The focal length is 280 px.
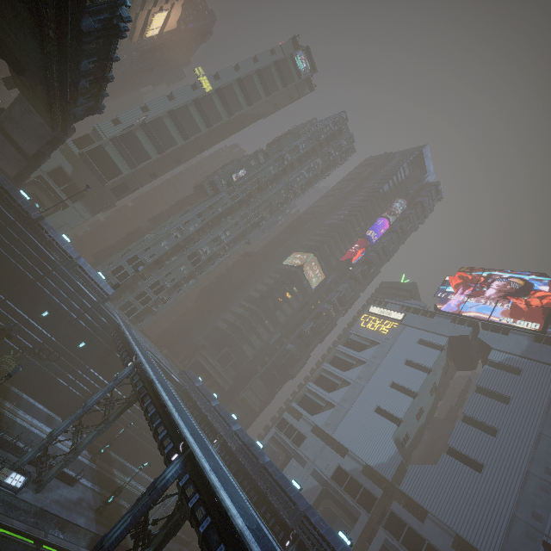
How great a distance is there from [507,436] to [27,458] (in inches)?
2292

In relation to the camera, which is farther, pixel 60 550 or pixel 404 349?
pixel 404 349

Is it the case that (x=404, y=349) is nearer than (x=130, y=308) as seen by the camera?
No

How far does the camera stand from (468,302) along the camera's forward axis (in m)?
62.0

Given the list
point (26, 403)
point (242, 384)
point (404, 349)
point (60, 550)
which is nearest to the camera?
point (60, 550)

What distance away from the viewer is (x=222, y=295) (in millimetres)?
74625

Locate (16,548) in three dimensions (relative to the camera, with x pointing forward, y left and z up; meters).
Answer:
(18.92, 17.77, -18.77)

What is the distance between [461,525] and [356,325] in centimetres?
4102

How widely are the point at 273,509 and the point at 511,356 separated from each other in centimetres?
4952

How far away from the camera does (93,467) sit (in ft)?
104

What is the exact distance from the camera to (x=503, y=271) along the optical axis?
64.3 metres

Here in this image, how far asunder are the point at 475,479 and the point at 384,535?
15.1 meters

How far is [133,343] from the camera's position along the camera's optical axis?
28.5 m

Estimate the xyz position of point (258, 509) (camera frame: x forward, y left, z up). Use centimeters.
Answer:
(2550, 155, -2164)

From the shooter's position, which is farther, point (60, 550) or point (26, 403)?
point (26, 403)

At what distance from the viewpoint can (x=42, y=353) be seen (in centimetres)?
3209

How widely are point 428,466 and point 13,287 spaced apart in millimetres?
60403

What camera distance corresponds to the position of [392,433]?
159ft

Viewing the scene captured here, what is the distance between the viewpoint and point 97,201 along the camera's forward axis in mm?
49375

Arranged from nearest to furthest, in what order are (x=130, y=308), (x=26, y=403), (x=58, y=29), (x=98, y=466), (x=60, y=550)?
(x=58, y=29), (x=60, y=550), (x=26, y=403), (x=98, y=466), (x=130, y=308)

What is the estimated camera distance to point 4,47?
18750 millimetres

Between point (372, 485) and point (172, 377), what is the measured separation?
117 ft

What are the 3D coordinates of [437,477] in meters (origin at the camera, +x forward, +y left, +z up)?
(40.91, -24.10, -29.98)
